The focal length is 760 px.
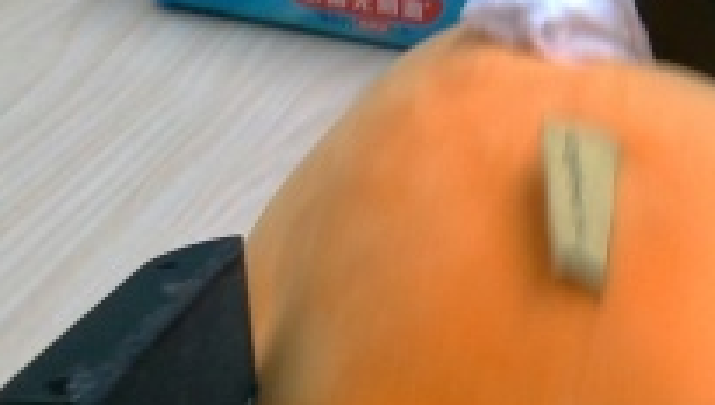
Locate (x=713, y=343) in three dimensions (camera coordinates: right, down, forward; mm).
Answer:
(41, 17, 83)

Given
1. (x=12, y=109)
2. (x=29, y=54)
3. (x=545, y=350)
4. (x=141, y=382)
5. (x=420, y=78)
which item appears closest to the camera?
(x=141, y=382)

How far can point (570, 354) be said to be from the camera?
9.1 centimetres

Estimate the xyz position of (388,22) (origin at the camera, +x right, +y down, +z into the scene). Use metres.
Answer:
(0.013, -0.068, 0.291)

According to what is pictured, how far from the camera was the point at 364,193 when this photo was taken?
0.11m

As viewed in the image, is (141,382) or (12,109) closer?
(141,382)

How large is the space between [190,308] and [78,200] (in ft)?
0.62

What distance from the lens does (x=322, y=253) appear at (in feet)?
0.35

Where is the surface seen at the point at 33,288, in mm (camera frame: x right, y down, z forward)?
(-90, 24, 230)

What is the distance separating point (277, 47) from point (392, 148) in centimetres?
21.1

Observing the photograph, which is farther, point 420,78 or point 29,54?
point 29,54

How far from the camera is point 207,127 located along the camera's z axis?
0.908 feet

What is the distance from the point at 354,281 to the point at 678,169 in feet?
0.15

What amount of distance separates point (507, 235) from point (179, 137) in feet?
0.64

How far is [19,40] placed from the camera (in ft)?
1.04

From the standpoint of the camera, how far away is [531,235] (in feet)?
0.32

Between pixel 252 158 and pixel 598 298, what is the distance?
0.19m

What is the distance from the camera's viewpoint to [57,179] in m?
0.26

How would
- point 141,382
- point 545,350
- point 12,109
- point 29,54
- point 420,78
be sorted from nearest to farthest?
point 141,382
point 545,350
point 420,78
point 12,109
point 29,54

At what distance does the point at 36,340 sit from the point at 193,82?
0.380ft

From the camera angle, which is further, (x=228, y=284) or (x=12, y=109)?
(x=12, y=109)

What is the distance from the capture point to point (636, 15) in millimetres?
110

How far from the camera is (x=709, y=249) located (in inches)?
3.71
